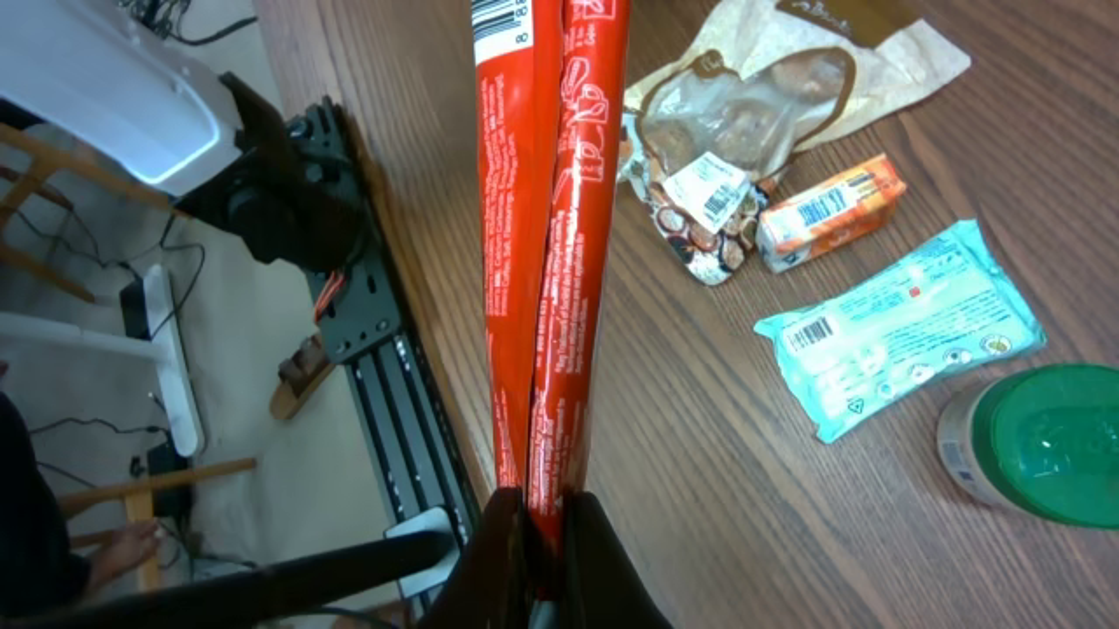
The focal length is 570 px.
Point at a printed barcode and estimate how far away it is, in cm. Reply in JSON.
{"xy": [826, 207], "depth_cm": 31.3}
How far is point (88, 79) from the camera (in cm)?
26.1
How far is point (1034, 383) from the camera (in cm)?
23.7
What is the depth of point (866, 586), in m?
0.306
